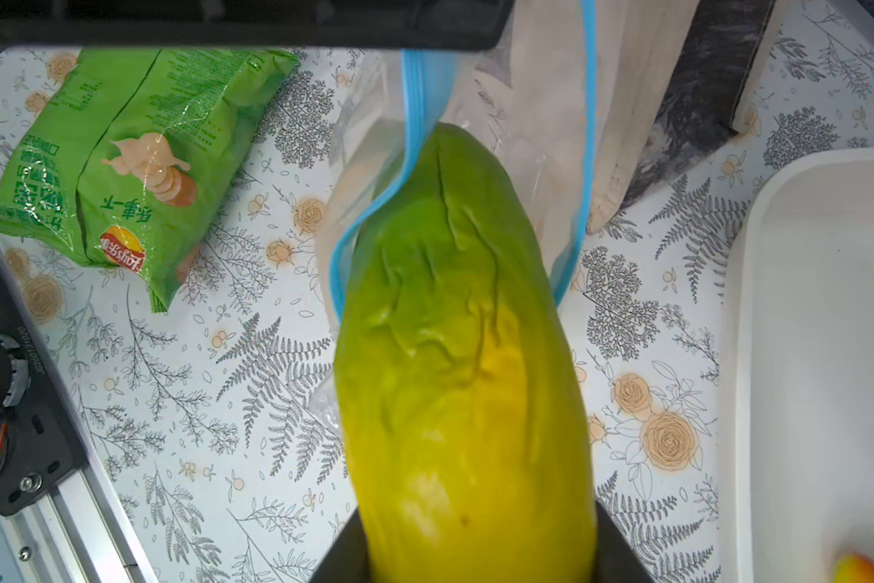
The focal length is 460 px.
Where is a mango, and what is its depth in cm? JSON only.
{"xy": [454, 368], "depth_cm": 7.6}
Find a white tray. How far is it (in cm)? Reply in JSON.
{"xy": [857, 388], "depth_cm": 33.7}
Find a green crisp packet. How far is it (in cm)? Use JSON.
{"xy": [133, 150], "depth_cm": 33.1}
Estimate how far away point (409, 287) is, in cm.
8.5
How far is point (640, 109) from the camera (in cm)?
26.4
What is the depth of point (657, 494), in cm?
33.7
